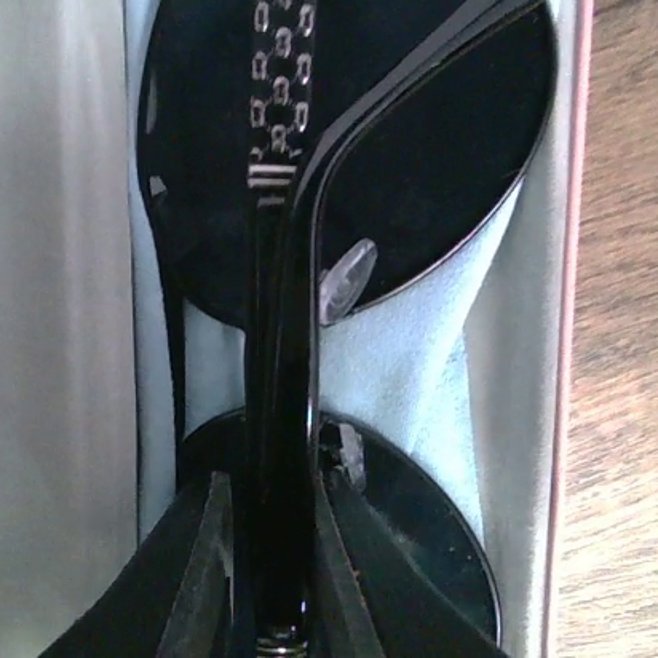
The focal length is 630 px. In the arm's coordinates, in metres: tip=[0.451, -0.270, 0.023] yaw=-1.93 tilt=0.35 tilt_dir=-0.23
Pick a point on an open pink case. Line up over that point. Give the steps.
Open pink case: pixel (569, 211)
Where the gripper would land: (269, 508)
Error right in the picture: about 0.049 m
Error up in the picture: about 0.044 m
Picture right, in the arm's axes = (cos(yaw), sin(yaw)) = (cos(-1.93), sin(-1.93)) = (-0.352, -0.936)
Picture up, in the arm's axes = (-sin(yaw), cos(yaw)) = (0.936, -0.352)
Move = error right * picture right + error up * picture up = 0.049 * (-0.352, -0.936) + 0.044 * (0.936, -0.352) = (0.024, -0.061) m
New position = tip + move = (0.451, -0.270) + (0.024, -0.061) = (0.475, -0.331) m
Distance to move = sqrt(0.024^2 + (-0.061)^2) = 0.066 m
Already lined up (within 0.02 m)? 0.066 >= 0.02, so no
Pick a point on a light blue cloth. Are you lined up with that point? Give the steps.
Light blue cloth: pixel (419, 355)
Where the gripper would land: (269, 508)
Error right in the picture: about 0.024 m
Error up in the picture: about 0.021 m
Picture right, in the arm's axes = (cos(yaw), sin(yaw)) = (cos(-1.93), sin(-1.93)) = (-0.352, -0.936)
Picture up, in the arm's axes = (-sin(yaw), cos(yaw)) = (0.936, -0.352)
Move = error right * picture right + error up * picture up = 0.024 * (-0.352, -0.936) + 0.021 * (0.936, -0.352) = (0.011, -0.030) m
New position = tip + move = (0.451, -0.270) + (0.011, -0.030) = (0.462, -0.300) m
Distance to move = sqrt(0.011^2 + (-0.030)^2) = 0.032 m
Lined up (within 0.02 m)? 0.032 >= 0.02, so no
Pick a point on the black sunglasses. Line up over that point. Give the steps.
Black sunglasses: pixel (385, 131)
Where the gripper would land: (269, 508)
Error right in the picture: about 0.018 m
Error up in the picture: about 0.057 m
Picture right, in the arm's axes = (cos(yaw), sin(yaw)) = (cos(-1.93), sin(-1.93)) = (-0.352, -0.936)
Picture up, in the arm's axes = (-sin(yaw), cos(yaw)) = (0.936, -0.352)
Move = error right * picture right + error up * picture up = 0.018 * (-0.352, -0.936) + 0.057 * (0.936, -0.352) = (0.047, -0.037) m
New position = tip + move = (0.451, -0.270) + (0.047, -0.037) = (0.498, -0.307) m
Distance to move = sqrt(0.047^2 + (-0.037)^2) = 0.060 m
Already lined up (within 0.02 m)? 0.060 >= 0.02, so no
